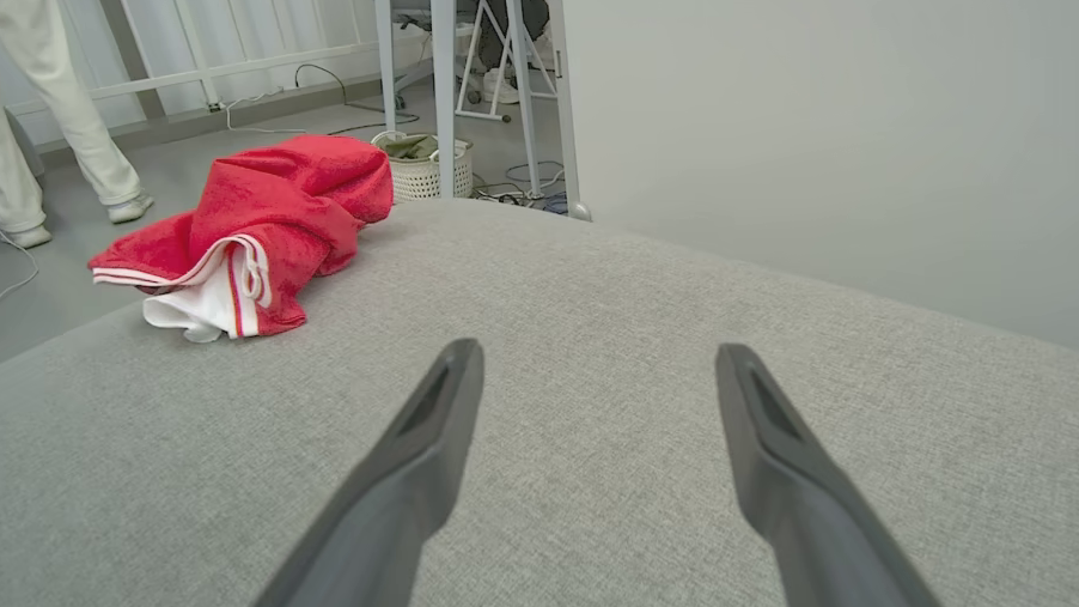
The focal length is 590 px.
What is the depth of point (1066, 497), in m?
0.22
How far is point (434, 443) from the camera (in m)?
0.08
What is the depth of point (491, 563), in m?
0.22
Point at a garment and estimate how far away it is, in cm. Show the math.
Location: (251, 217)
Edge pixels: (155, 325), (377, 147)
Apparent span = sqrt((377 - 155)^2 + (325 - 147)^2) = 285 px
True span: about 20.9 cm
Depth = focal length * true span / apparent span = 590 * 20.9 / 285 = 43.3 cm
